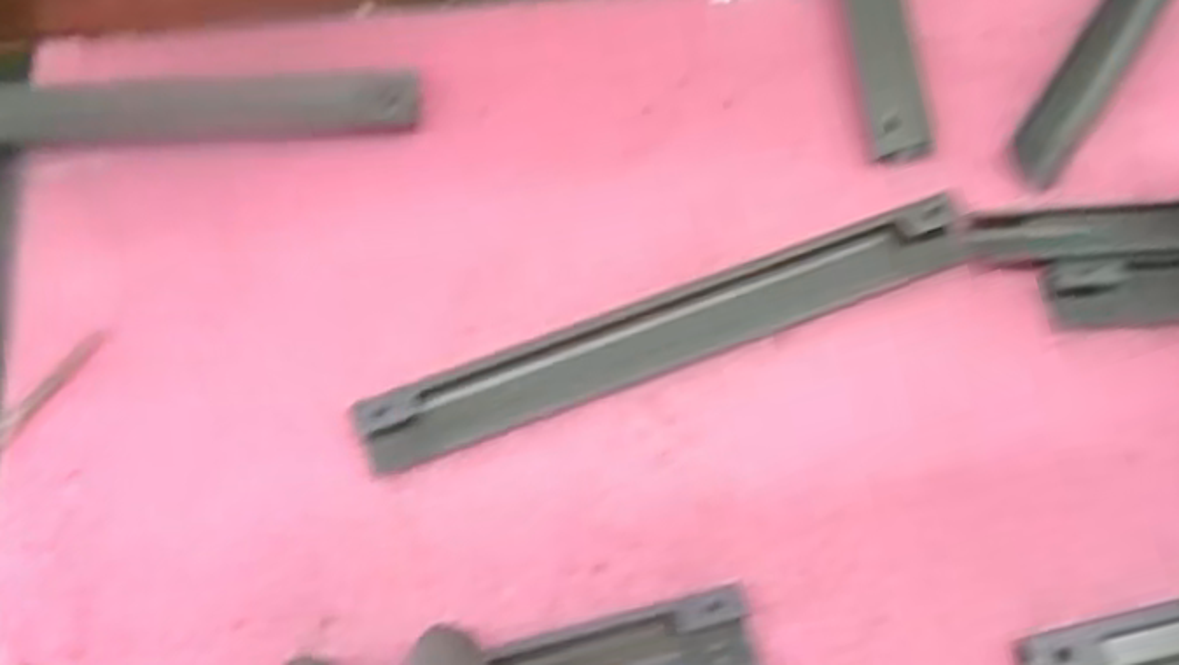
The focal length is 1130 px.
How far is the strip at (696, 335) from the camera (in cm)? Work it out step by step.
Edges: (361, 442), (957, 228)
Actual size ≈ 14.5 cm
Size in the image = sqrt((957 - 361)^2 + (442 - 228)^2) = 633 px
Depth = focal length * actual size / size in the image = 1130 * 14.5 / 633 = 25.9 cm
